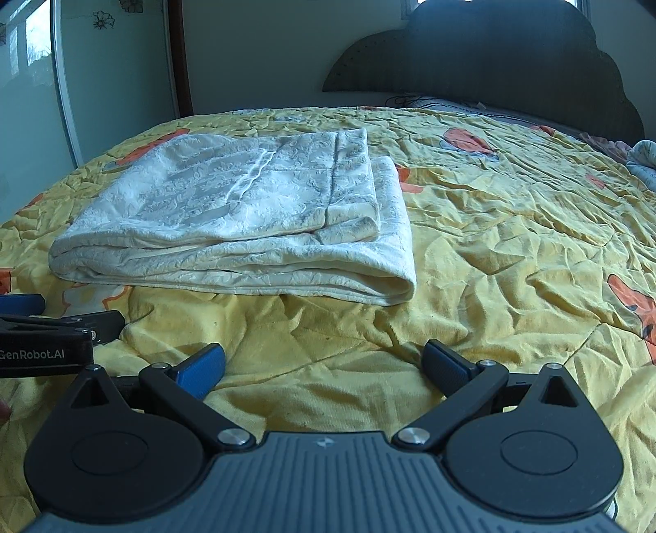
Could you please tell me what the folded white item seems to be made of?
It seems to be made of quilted or textured fabric.
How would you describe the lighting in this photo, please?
Soft daylight, with a dim background
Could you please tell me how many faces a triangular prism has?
Five faces
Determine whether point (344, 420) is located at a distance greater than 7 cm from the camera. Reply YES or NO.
YES
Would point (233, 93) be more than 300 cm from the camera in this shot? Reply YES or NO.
NO
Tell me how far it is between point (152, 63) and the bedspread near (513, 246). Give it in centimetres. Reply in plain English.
Somewhere around 161.4 cm.
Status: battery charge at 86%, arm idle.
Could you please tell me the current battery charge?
86%
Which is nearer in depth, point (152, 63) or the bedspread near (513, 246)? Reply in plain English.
The bedspread near (513, 246) is in front.
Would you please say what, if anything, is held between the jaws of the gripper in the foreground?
Nothing appears to be held between its jaws.
